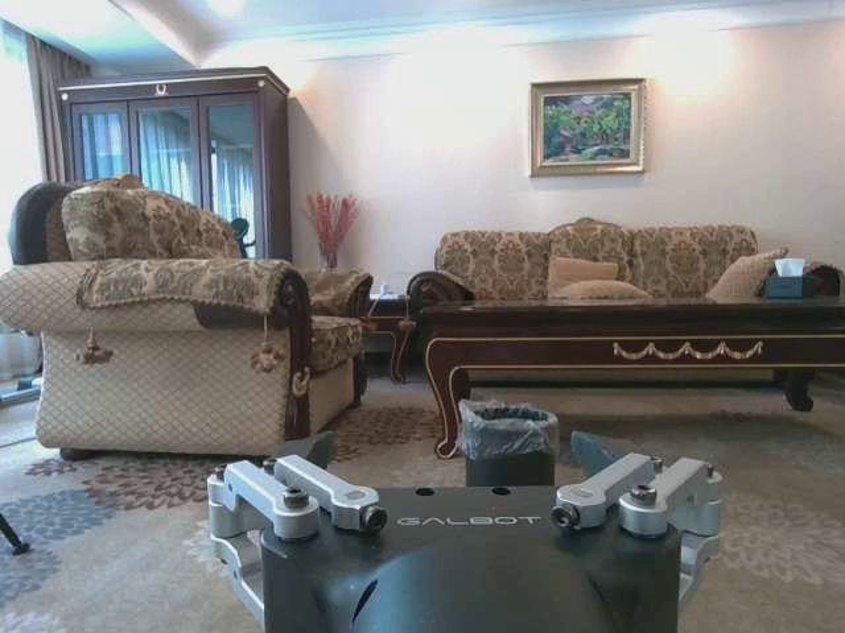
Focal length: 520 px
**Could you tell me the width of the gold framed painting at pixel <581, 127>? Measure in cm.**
About 78.2 centimeters, judging by the image.

